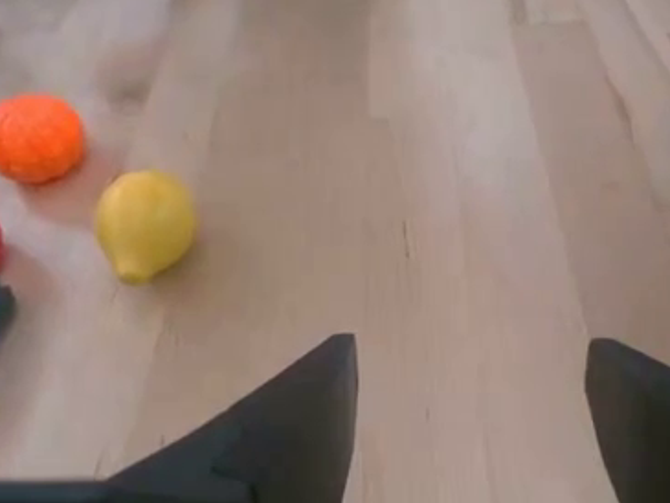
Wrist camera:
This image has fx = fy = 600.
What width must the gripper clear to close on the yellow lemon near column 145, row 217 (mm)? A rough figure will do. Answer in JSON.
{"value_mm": 46}
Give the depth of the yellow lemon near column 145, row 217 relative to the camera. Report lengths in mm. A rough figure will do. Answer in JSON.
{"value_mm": 267}
